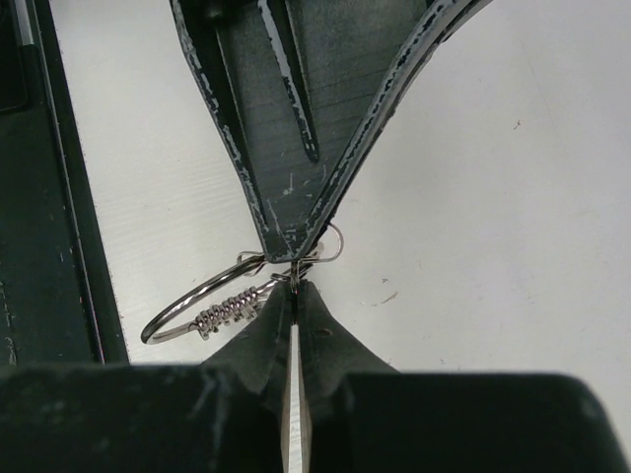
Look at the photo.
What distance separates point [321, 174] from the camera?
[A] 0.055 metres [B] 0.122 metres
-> [B]
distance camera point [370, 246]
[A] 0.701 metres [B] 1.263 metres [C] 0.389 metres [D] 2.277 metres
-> [C]
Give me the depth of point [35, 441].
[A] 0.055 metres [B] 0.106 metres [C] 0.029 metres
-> [C]
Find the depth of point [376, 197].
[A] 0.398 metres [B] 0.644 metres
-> [A]
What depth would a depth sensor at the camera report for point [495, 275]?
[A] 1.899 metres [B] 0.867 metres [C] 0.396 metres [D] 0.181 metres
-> [C]
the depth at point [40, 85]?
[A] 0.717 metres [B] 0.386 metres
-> [B]
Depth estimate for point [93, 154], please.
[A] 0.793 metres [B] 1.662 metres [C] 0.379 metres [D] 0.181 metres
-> [C]
